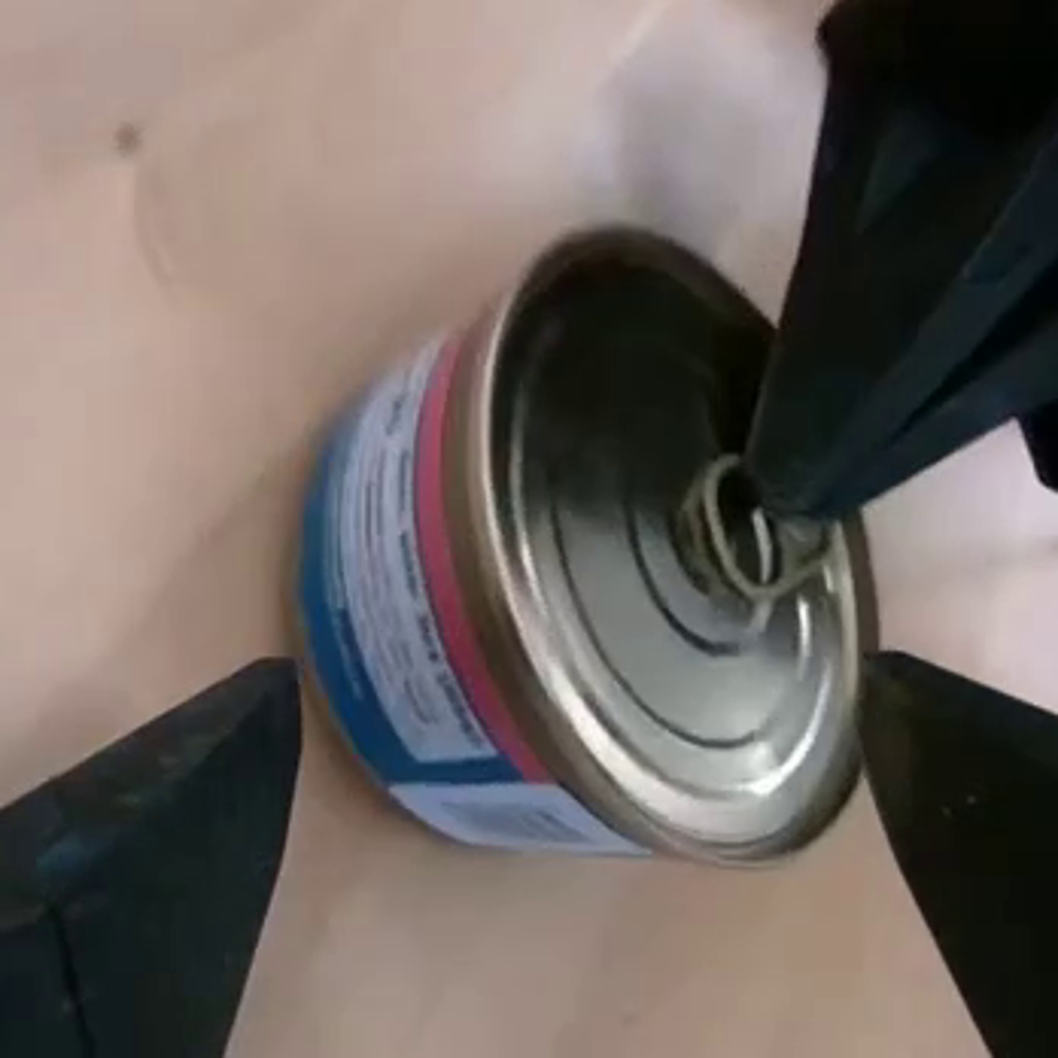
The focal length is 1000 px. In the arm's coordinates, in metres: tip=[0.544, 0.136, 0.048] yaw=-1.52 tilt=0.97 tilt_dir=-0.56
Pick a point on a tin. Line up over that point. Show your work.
Tin: at (591, 700)
Spot straight below the gripper: (511, 727)
Gap right in the image ≈ 0.007 m
Gap up in the image ≈ 0.004 m
Image right, in the arm's axes = (cos(yaw), sin(yaw)) = (cos(-1.52), sin(-1.52)) = (0.051, -0.999)
Image up, in the arm's axes = (-sin(yaw), cos(yaw)) = (0.999, 0.051)
Move = gap right × image right + gap up × image up = 0.007 × (0.051, -0.999) + 0.004 × (0.999, 0.051) = (0.004, -0.007) m
New position = tip + move = (0.544, 0.136) + (0.004, -0.007) = (0.548, 0.129) m
Length of the move = √(0.004² + (-0.007)²) = 0.008 m
Lined up before the move (within 0.02 m)? 0.008 < 0.02, so yes
